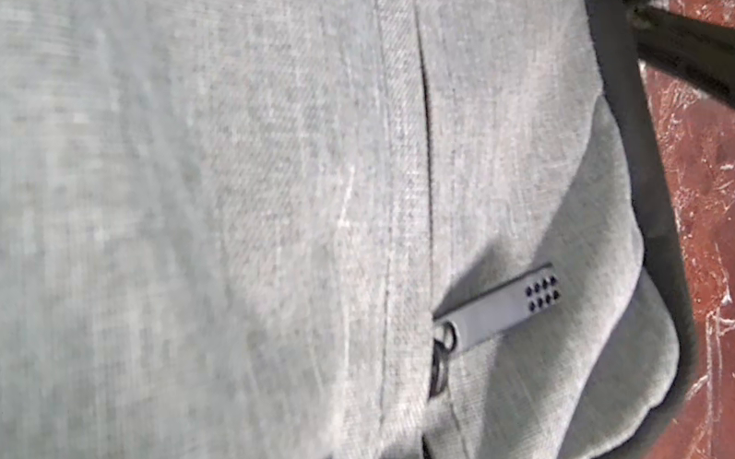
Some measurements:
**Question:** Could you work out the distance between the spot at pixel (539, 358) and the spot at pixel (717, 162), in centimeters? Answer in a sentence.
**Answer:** The real-world distance between the spot at pixel (539, 358) and the spot at pixel (717, 162) is approximately 20.5 centimeters.

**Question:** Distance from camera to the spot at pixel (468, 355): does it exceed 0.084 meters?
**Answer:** yes

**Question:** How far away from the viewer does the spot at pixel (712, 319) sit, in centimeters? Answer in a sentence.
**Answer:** Measured from the camera, the spot at pixel (712, 319) is 31.2 centimeters away.

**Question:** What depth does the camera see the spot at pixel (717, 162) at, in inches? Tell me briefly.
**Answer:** The depth of the spot at pixel (717, 162) is 12.3 inches.

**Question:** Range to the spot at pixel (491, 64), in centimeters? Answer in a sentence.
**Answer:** The camera sees the spot at pixel (491, 64) at a depth of 14.3 centimeters.

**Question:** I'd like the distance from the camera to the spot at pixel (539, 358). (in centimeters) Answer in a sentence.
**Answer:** Looking through the camera, the spot at pixel (539, 358) is about 15.9 centimeters away.

